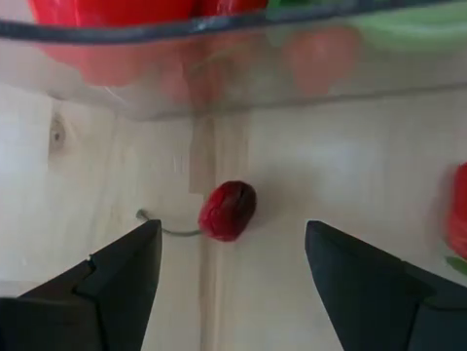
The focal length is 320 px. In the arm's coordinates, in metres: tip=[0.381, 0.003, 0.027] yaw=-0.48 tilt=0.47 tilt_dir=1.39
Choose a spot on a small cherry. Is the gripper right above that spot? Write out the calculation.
Small cherry: pixel (228, 210)
Spot straight below the gripper: (235, 232)
Gap right in the picture ≈ -0.003 m
Gap up in the picture ≈ 0.008 m
Picture right, in the arm's axes = (cos(yaw), sin(yaw)) = (cos(-0.48), sin(-0.48)) = (0.887, -0.462)
Picture up, in the arm's axes = (-sin(yaw), cos(yaw)) = (0.462, 0.887)
Move = gap right * picture right + gap up * picture up = -0.003 * (0.887, -0.462) + 0.008 * (0.462, 0.887) = (0.001, 0.008) m
New position = tip + move = (0.381, 0.003) + (0.001, 0.008) = (0.382, 0.011) m
Length of the move = sqrt(0.001^2 + 0.008^2) = 0.008 m
Lined up (within 0.02 m)? 0.008 < 0.02, so yes
